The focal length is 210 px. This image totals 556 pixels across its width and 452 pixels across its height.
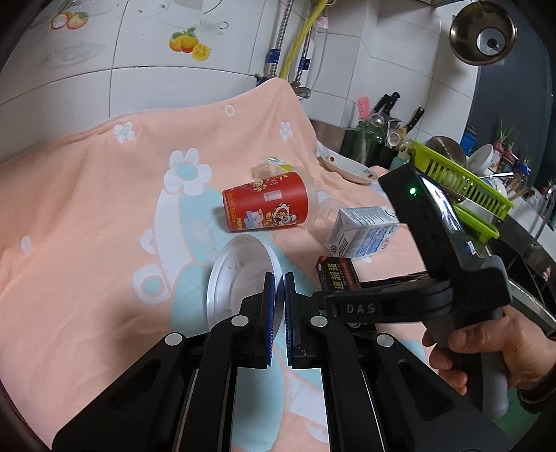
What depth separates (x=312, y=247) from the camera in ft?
0.96

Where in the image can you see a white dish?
(347, 169)

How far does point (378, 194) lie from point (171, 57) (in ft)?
1.83

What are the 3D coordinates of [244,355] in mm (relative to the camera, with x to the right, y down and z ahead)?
(-12, 46, 64)

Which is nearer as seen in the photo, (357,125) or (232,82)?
(232,82)

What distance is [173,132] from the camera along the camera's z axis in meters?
0.30

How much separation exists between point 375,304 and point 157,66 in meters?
0.41

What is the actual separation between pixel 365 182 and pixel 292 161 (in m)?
0.21

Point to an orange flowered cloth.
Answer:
(87,216)

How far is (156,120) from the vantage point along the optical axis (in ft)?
0.89

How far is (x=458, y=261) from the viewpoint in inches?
3.36

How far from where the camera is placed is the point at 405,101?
65.6 cm

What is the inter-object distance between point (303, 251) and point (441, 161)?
0.50 metres

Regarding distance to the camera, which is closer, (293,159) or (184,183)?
(184,183)

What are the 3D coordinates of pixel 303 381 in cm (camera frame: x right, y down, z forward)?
(2.0, 13.1, 14.3)

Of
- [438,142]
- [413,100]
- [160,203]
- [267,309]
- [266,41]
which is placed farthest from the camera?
[413,100]

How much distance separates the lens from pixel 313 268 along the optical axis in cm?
25.9

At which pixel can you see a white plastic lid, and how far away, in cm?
(240, 274), 17.3 cm

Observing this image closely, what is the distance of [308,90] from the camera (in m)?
0.52

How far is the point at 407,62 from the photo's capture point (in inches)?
22.22

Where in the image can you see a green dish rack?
(462, 187)
